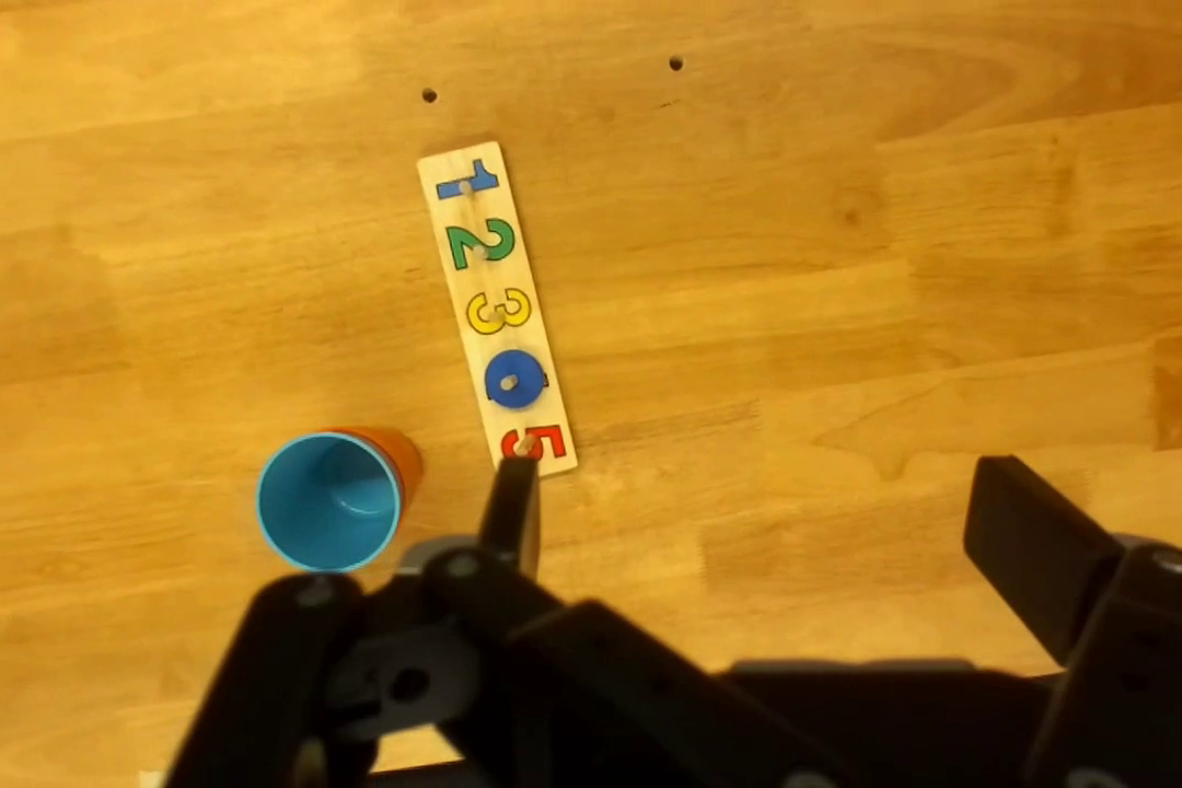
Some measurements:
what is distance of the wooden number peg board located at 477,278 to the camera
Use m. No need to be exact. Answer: 0.53 m
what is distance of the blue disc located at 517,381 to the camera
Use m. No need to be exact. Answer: 0.53 m
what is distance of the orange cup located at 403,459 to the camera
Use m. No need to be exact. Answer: 0.48 m
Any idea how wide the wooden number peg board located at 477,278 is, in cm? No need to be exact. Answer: 6 cm
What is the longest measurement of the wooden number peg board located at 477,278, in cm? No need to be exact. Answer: 21 cm
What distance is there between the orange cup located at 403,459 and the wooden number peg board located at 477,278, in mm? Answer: 129 mm
